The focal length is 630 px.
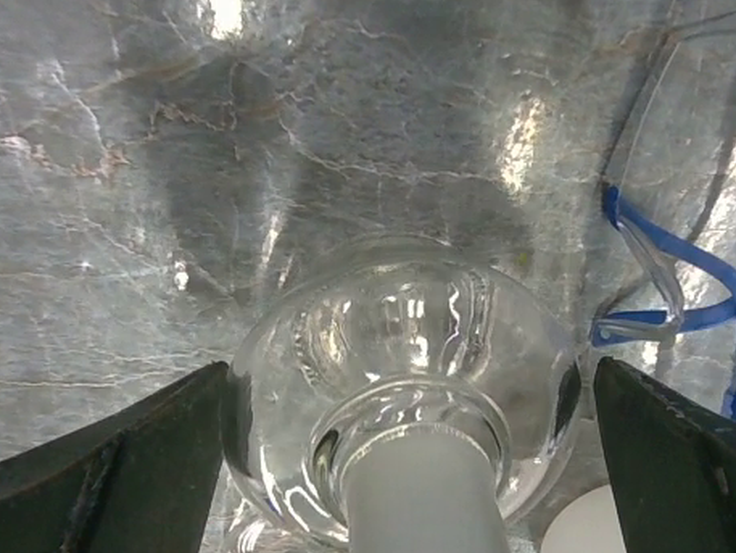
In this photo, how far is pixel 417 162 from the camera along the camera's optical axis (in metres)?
0.16

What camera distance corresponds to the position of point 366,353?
0.403 feet

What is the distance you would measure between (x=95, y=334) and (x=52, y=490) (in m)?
0.10

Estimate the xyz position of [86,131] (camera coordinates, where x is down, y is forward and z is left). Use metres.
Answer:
(-0.033, 0.149, 0.064)

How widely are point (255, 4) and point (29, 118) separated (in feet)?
0.19

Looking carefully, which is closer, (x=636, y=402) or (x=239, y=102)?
(x=636, y=402)

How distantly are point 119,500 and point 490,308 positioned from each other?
0.244 feet

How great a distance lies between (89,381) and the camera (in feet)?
0.59

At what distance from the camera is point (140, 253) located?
0.536 feet

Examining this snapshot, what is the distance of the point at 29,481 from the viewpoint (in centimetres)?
8.2

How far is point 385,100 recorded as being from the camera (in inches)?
5.91

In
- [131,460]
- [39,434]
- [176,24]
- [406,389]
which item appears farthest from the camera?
[39,434]

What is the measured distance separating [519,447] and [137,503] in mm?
74

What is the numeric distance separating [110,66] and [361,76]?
0.180 ft

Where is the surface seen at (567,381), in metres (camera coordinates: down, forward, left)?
(0.024, 0.138, -0.045)

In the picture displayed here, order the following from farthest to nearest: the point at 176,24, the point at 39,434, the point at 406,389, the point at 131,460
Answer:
1. the point at 39,434
2. the point at 176,24
3. the point at 406,389
4. the point at 131,460

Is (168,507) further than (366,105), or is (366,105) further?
(366,105)

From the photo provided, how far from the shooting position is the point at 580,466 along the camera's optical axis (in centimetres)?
20.7

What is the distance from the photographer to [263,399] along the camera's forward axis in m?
0.13

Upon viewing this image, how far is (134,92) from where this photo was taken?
0.15 metres

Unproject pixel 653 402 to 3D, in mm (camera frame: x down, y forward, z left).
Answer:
(22, 108, -51)

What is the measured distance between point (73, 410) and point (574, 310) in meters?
0.14

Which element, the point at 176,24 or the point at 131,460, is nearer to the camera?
the point at 131,460
